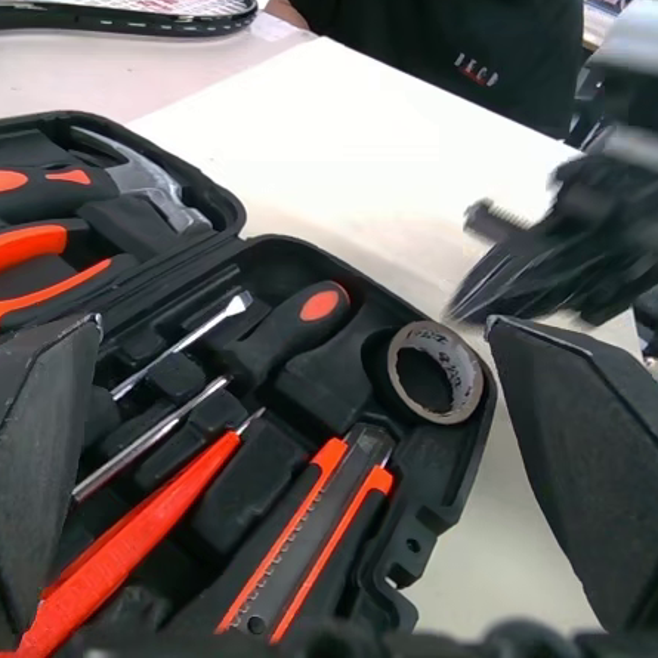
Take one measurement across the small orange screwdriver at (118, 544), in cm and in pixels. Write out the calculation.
Physical size ≈ 1.3 cm
Endpoints: (105, 532), (138, 563)
Size in pixels = √((138 - 105)² + (563 - 532)²) = 45 px
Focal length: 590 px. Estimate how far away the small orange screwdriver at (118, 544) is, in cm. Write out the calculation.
Distance = focal length · physical size / size in pixels = 590 · 1.3 / 45 = 17.0 cm
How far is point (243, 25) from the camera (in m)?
0.644
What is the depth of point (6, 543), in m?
0.065
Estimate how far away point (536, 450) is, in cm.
8.8
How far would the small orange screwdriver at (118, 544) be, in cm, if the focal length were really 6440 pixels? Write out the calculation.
Distance = focal length · physical size / size in pixels = 6440 · 1.3 / 45 = 186.0 cm
